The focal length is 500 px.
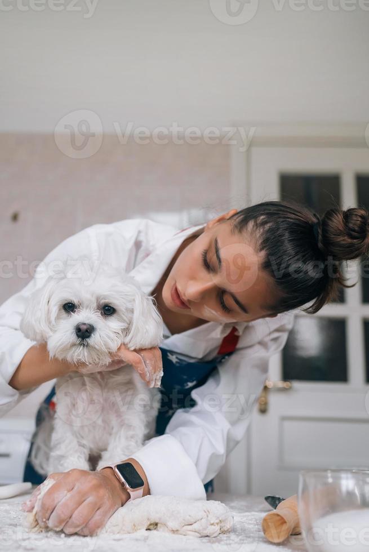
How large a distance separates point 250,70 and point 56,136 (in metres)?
1.14

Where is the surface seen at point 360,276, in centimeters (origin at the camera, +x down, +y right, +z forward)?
(0, 90, 257)

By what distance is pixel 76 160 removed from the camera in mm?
2775

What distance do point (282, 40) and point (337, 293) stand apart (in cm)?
203

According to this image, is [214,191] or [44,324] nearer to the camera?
[44,324]

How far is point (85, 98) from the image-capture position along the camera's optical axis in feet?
9.21

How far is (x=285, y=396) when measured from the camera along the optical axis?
8.47 ft

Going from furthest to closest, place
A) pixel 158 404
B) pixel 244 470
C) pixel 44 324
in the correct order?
pixel 244 470, pixel 158 404, pixel 44 324

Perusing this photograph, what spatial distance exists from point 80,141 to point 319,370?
1.80 m

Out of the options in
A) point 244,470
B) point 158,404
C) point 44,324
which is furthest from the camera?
point 244,470

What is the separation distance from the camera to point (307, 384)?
259cm

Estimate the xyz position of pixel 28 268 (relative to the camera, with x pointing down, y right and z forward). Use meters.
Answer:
(-0.04, -0.81, 2.62)

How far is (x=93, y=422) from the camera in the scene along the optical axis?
1.09 metres

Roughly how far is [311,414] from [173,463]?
178 centimetres

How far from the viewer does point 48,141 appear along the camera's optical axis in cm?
280

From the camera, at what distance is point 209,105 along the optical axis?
2.77 m

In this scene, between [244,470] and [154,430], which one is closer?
[154,430]

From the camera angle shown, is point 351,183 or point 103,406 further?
point 351,183

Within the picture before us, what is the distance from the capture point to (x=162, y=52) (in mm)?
2738

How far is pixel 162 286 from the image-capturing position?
1244 mm

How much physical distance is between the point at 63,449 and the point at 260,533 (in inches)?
18.9

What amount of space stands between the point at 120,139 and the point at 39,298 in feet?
6.39

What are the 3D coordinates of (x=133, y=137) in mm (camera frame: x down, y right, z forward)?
(-773, -282, 2795)
